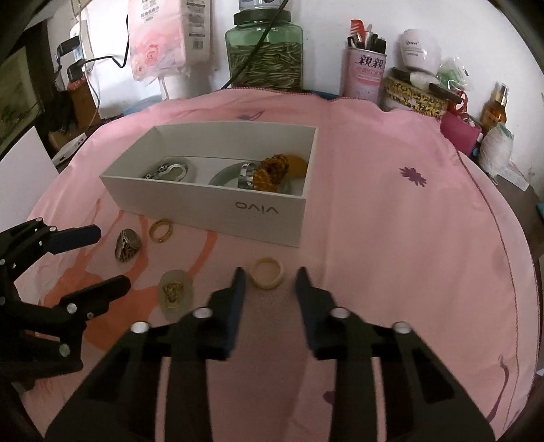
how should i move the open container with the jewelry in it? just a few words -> keep it level, lift gently
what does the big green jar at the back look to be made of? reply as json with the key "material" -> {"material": "glass"}
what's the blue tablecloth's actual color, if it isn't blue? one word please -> pink
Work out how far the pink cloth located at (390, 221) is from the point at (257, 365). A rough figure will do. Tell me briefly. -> Roughly 14 cm.
